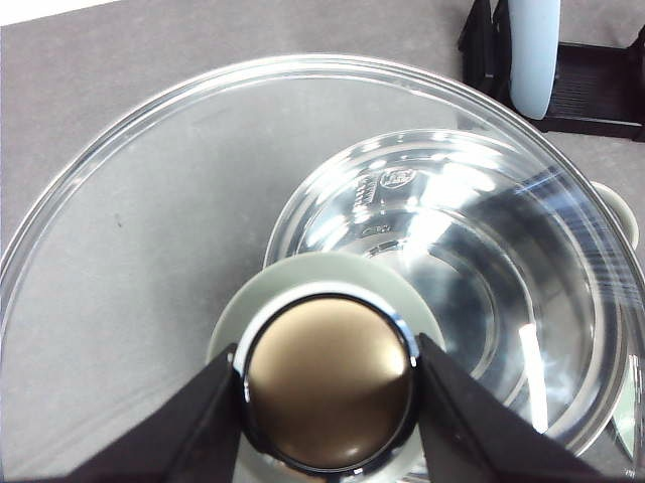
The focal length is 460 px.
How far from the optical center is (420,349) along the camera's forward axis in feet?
0.363

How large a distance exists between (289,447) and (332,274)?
0.044m

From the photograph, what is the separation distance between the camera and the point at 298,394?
0.102 m

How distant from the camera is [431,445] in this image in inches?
2.98

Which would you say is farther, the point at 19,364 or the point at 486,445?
the point at 19,364

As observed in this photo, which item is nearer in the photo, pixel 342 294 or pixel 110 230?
pixel 342 294

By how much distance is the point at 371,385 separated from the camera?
0.338 feet

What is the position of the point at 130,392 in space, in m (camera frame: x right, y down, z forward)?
(-0.177, 0.131, 0.397)

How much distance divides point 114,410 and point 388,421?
1.216ft

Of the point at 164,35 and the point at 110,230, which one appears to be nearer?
the point at 110,230

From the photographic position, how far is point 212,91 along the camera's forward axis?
174 mm

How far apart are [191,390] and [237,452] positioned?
20mm

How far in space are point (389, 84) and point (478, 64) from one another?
13.43 inches

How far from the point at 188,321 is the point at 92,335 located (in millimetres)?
85

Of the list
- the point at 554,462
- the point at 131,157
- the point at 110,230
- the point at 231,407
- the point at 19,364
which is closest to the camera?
the point at 554,462

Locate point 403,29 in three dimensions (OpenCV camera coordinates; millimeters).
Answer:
(83, -258, 560)

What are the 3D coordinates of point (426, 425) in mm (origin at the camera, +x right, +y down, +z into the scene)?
(16, 33, 82)

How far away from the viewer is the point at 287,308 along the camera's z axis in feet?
0.356

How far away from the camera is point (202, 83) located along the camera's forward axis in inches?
6.75

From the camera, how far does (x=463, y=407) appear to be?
8.0cm

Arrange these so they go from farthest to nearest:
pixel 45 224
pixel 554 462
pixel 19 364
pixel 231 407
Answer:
1. pixel 19 364
2. pixel 45 224
3. pixel 231 407
4. pixel 554 462

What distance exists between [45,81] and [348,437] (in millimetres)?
574

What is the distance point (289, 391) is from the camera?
102 millimetres
